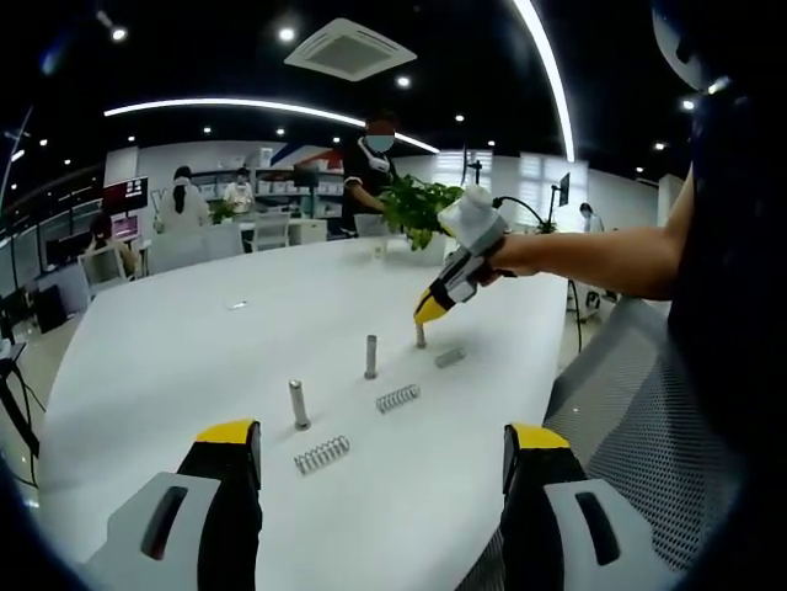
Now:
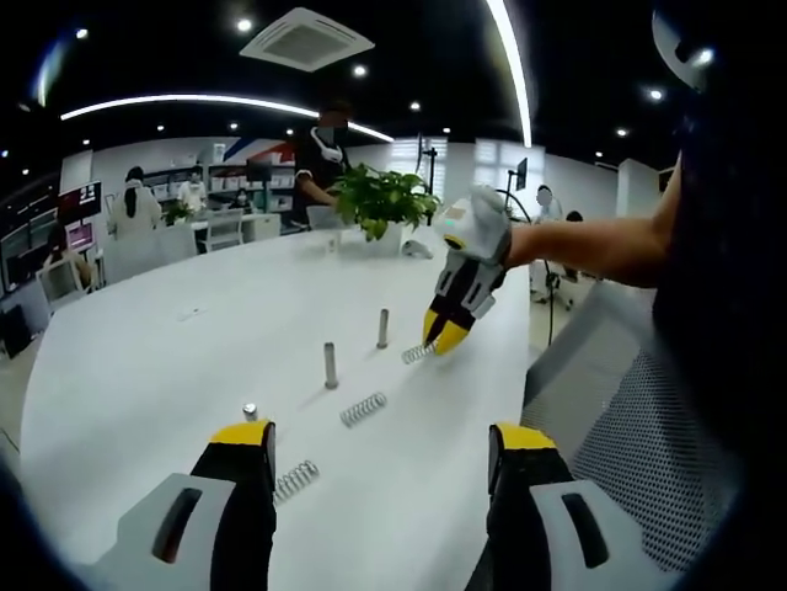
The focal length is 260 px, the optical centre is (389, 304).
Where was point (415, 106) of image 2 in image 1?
[459, 118]
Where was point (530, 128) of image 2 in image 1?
[572, 143]
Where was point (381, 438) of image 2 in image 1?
[412, 425]
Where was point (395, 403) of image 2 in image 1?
[428, 396]
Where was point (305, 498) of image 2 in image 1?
[335, 471]
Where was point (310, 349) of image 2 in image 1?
[349, 342]
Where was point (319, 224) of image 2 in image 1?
[365, 232]
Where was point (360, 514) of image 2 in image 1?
[383, 490]
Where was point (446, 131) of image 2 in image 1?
[491, 144]
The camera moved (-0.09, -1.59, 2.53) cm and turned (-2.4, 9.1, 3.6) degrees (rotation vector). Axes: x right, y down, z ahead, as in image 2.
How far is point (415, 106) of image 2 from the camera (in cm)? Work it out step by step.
Match in image 1: (459, 118)
Lens distortion: too large to triangulate
Estimated depth ≈ 346.0 cm
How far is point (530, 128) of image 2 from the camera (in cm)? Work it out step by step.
Match in image 1: (572, 143)
Lens distortion: too large to triangulate
Estimated depth ≈ 315.6 cm
